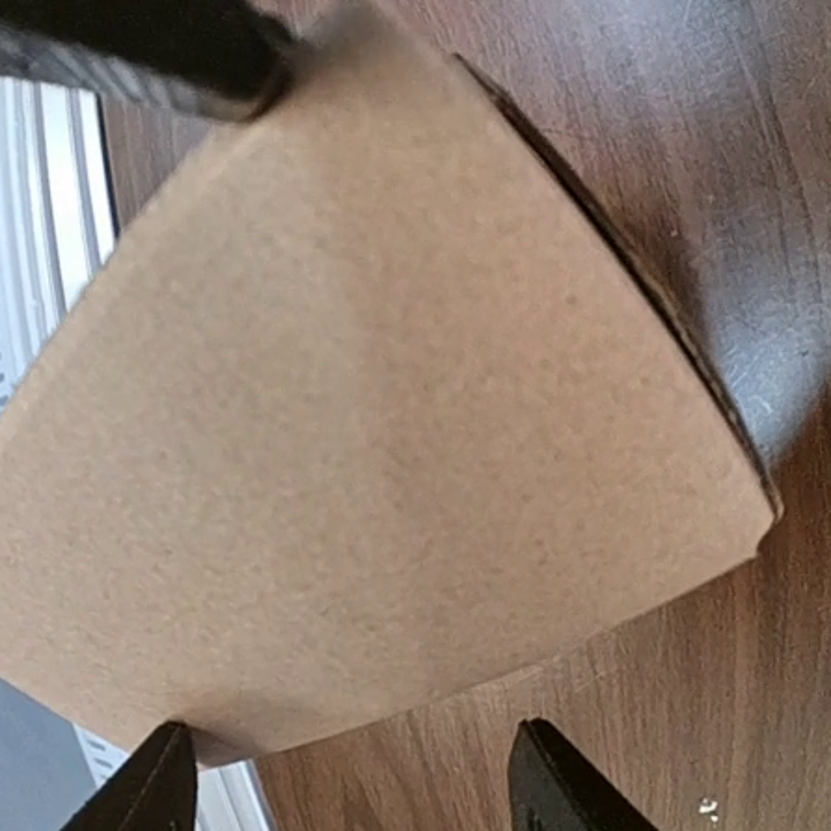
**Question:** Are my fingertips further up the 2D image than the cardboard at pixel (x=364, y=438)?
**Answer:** No.

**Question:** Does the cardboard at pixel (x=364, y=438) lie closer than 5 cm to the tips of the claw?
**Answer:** No.

